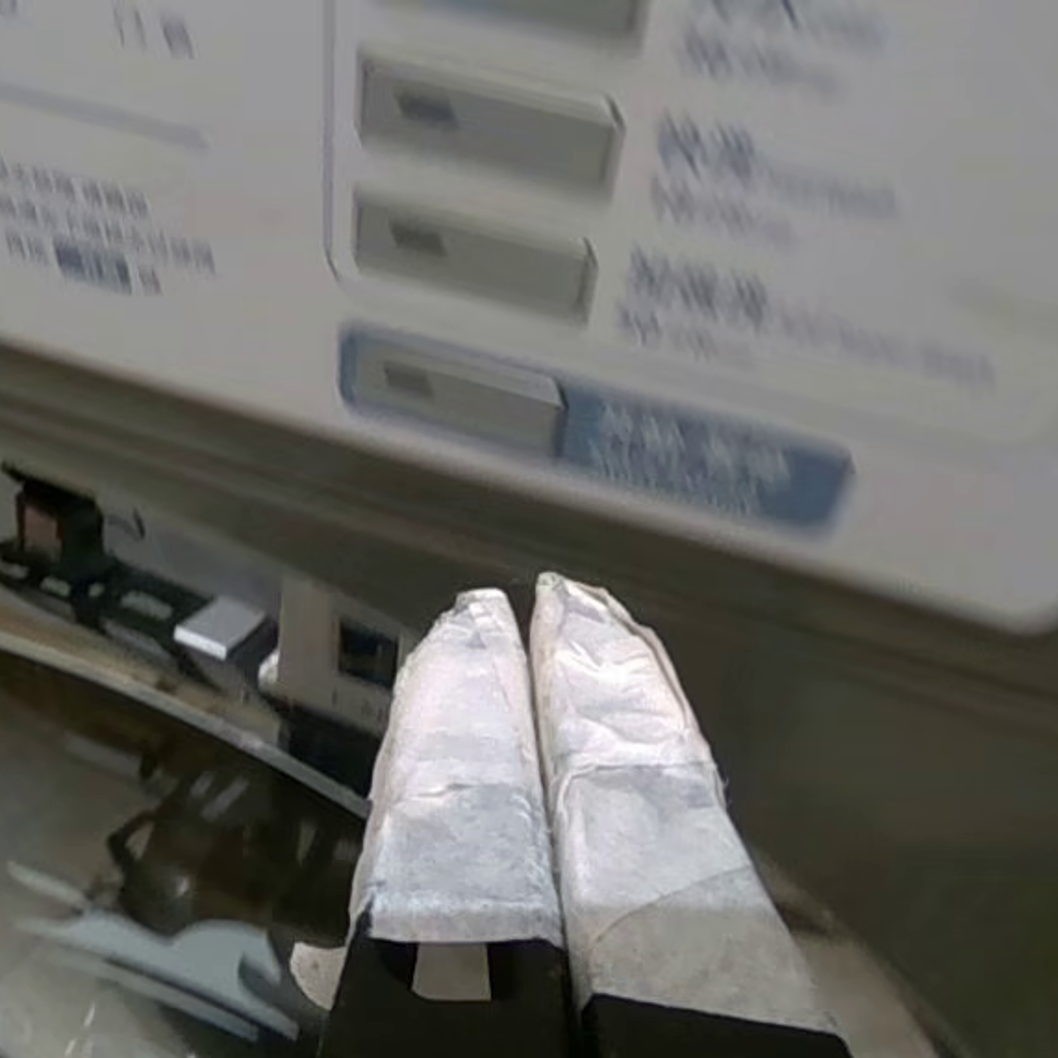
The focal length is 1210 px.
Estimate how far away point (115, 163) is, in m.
0.14
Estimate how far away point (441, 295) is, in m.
0.15
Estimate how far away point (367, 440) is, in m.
0.16
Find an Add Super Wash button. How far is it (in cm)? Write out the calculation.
Pixel: (721, 466)
Edge pixels: (339, 368), (844, 496)
Apparent size = √((844 − 339)² + (496 − 368)²) = 521 px
Real size ≈ 6.5 cm
Depth = focal length × real size / apparent size = 1210 × 6.5 / 521 = 15.1 cm
